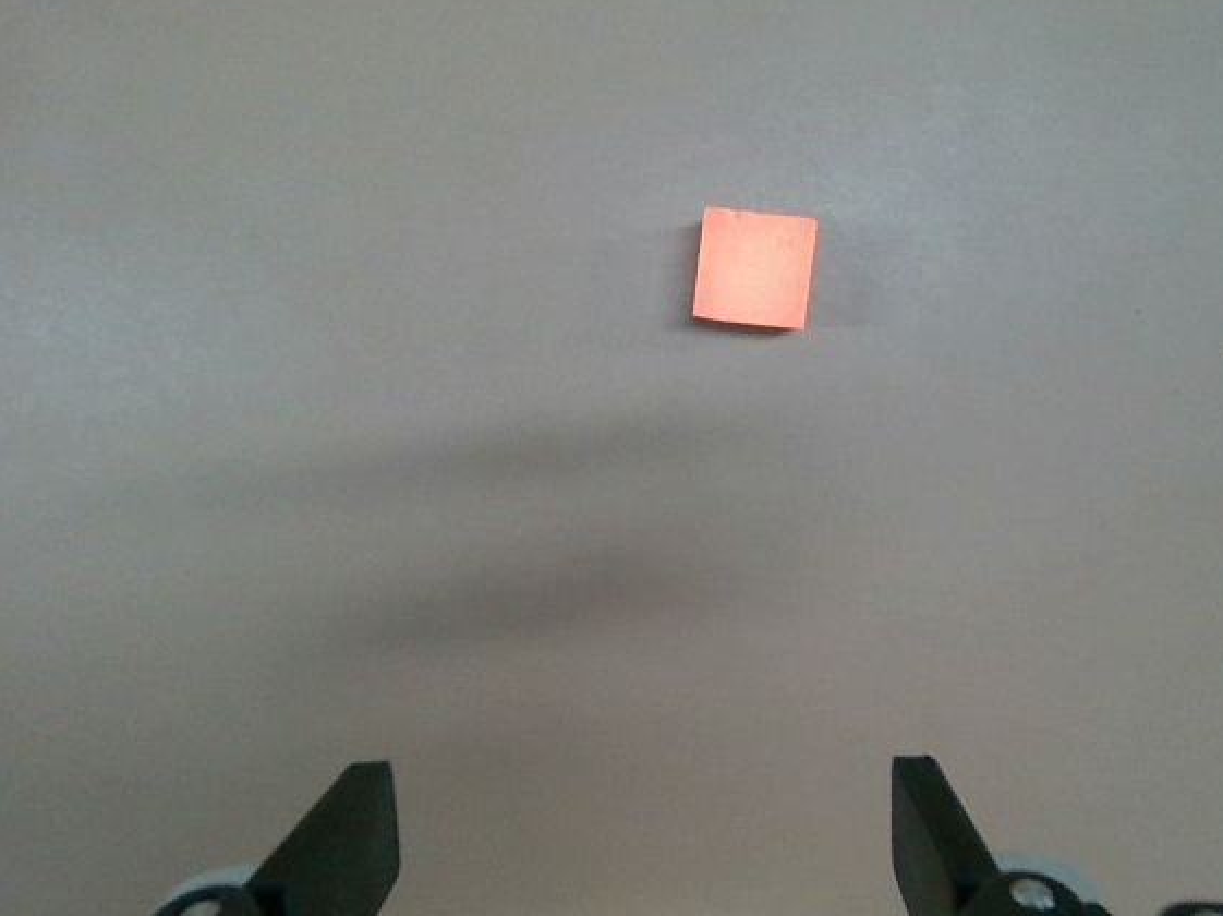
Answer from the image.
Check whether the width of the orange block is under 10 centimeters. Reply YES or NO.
YES

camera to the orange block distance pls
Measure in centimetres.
46.4 centimeters

